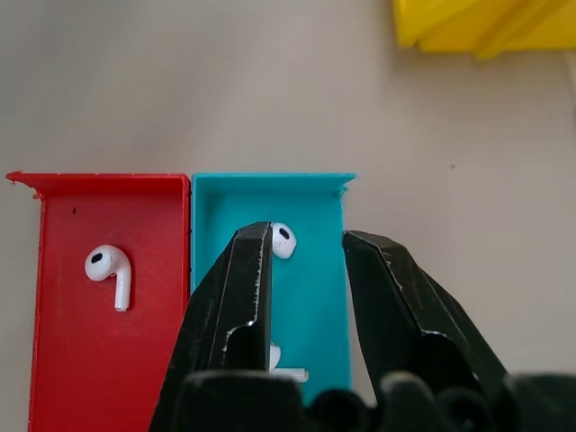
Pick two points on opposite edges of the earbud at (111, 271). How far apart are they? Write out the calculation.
Physical size ~ 2.5 cm
Endpoints: (93, 250), (130, 293)
Size in pixels = sqrt((130 - 93)**2 + (293 - 250)**2) = 57 px
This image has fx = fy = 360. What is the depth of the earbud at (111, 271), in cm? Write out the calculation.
Depth = focal length * physical size / size in pixels = 360 * 2.5 / 57 = 15.8 cm
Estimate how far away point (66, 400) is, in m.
0.150
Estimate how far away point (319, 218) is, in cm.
17.4
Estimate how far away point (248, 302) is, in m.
0.064
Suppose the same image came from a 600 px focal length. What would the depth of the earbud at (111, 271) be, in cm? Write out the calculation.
Depth = focal length * physical size / size in pixels = 600 * 2.5 / 57 = 26.3 cm
